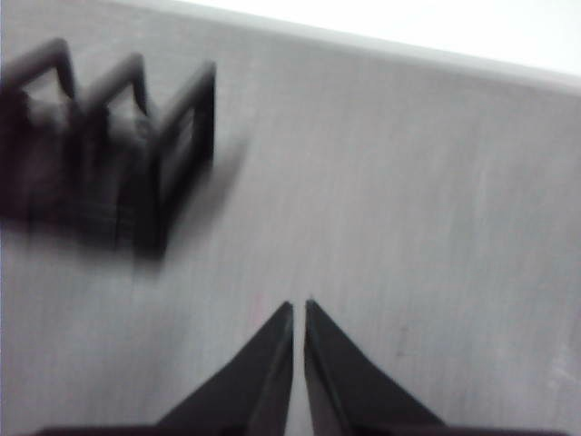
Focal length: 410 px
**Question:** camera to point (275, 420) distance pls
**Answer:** Roughly 8.9 cm from the viewpoint.

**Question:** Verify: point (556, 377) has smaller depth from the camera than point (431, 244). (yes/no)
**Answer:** yes

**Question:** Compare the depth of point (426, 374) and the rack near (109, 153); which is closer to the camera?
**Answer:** Point (426, 374) is the nearer one.

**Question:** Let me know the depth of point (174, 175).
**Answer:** I'd estimate 25.4 cm.

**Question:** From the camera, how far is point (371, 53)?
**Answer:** Its depth is about 66.9 cm.

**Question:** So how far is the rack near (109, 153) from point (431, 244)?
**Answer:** I'd say 24.4 cm.

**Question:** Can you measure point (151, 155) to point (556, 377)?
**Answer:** Straight line: 26.4 cm.

